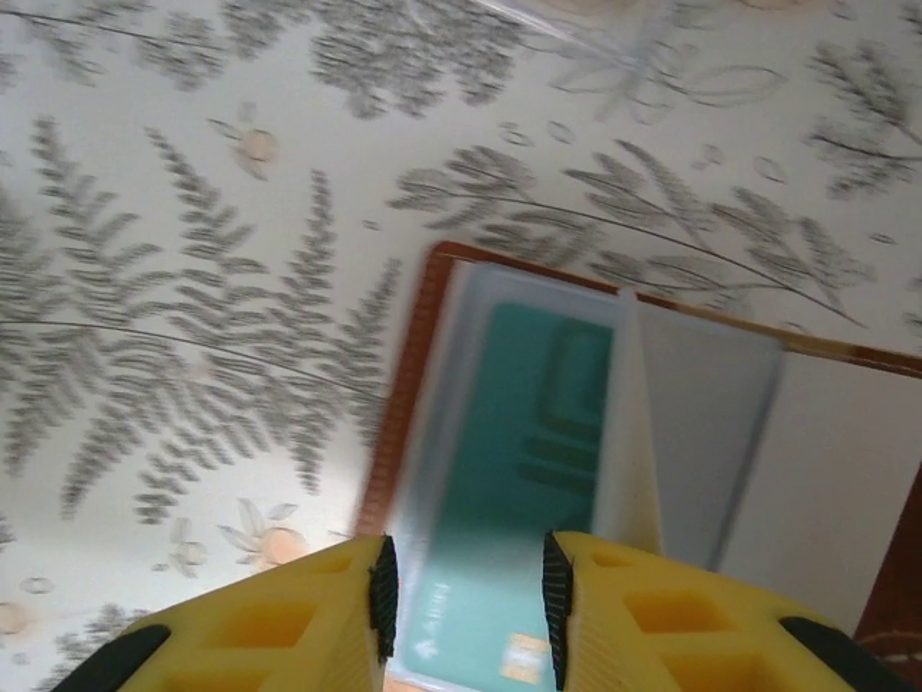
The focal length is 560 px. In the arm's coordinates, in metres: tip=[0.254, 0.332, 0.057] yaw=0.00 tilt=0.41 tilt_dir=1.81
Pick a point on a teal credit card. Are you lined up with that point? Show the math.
Teal credit card: at (519, 462)
Going straight down, the gripper lands at: (485, 500)
Gap right in the picture ~ 0.008 m
Gap up in the picture ~ 0.009 m
Picture right, in the arm's axes = (cos(yaw), sin(yaw)) = (cos(0.00), sin(0.00)) = (1.000, 0.000)
Picture up, in the arm's axes = (-sin(yaw), cos(yaw)) = (0.000, 1.000)
Move = gap right * picture right + gap up * picture up = 0.008 * (1.000, 0.000) + 0.009 * (0.000, 1.000) = (0.008, 0.009) m
New position = tip + move = (0.254, 0.332) + (0.008, 0.009) = (0.262, 0.341) m
Length of the move = sqrt(0.008**2 + 0.009**2) = 0.012 m
Lined up (within 0.02 m)? 0.012 < 0.02, so yes
